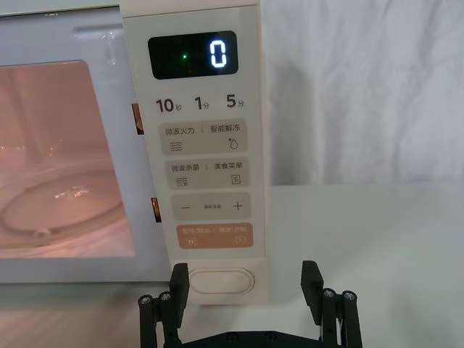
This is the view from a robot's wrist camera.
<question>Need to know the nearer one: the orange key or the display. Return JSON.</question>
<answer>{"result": "display"}</answer>
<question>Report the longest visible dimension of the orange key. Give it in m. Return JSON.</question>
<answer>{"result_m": 0.058}</answer>
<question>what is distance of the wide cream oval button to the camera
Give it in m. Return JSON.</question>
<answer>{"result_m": 0.240}</answer>
